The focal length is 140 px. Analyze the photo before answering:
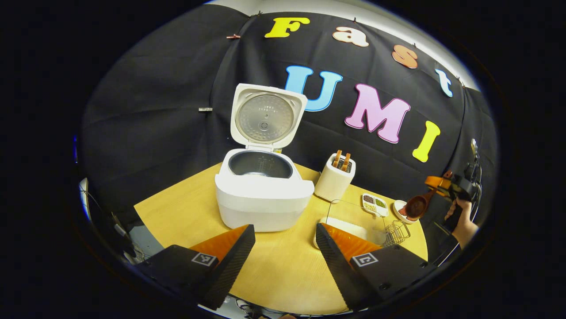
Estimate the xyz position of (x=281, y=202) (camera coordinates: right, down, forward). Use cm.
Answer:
(-0.5, 9.0, 27.2)

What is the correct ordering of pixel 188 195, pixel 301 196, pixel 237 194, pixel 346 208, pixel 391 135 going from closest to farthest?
pixel 237 194, pixel 301 196, pixel 188 195, pixel 346 208, pixel 391 135

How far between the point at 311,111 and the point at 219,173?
61.6 cm

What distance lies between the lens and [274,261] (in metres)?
0.28

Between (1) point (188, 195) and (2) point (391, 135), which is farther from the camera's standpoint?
(2) point (391, 135)

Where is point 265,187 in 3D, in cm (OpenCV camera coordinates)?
(-3.7, 5.6, 27.7)

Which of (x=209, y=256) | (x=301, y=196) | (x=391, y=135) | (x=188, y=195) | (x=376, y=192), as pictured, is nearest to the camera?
(x=209, y=256)

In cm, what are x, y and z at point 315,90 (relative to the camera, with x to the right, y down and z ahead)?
(17.3, -46.3, 68.3)

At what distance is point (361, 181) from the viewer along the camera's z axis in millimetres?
747

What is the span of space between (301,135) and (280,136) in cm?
31.0

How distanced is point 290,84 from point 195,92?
2.004ft

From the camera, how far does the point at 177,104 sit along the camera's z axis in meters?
0.60

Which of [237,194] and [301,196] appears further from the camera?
[301,196]

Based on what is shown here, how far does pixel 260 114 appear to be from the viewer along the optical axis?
450 millimetres

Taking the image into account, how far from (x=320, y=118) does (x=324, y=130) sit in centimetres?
7.7

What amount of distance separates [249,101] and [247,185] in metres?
0.31

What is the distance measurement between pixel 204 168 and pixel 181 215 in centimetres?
77.4

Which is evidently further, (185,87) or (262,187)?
(185,87)

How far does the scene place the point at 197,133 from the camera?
0.85m

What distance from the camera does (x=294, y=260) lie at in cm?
28.9

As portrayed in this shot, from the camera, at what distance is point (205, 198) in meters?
0.42

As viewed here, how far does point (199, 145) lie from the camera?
35.57 inches

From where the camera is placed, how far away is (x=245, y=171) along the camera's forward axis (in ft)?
1.69
